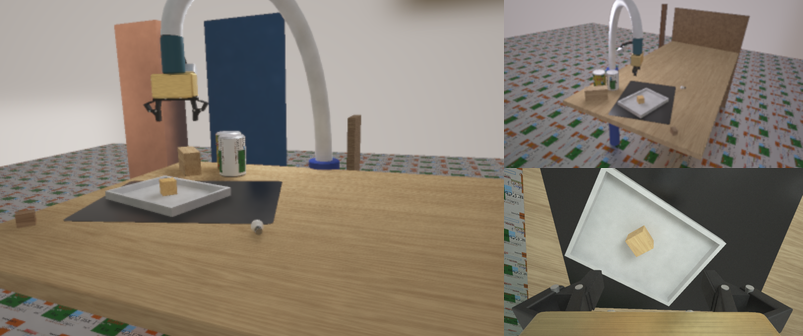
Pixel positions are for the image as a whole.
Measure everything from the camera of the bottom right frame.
Can you see whether point x=581, y=232 or point x=600, y=172 is farther from the camera?
point x=581, y=232
Depth reading at the tray at x=627, y=215 in inches?
10.5 inches
nearer the camera? point x=517, y=225 or point x=798, y=192
point x=798, y=192
Would you say the cube at x=640, y=241 lies more than 4 inches from where the camera is?
yep
How far away from the viewer does point x=581, y=235 sit in inches?
11.2 inches
What's the z-distance of point x=720, y=260 from the camera in inches?
12.1 inches
Range to point x=692, y=226 in inches?
10.1 inches
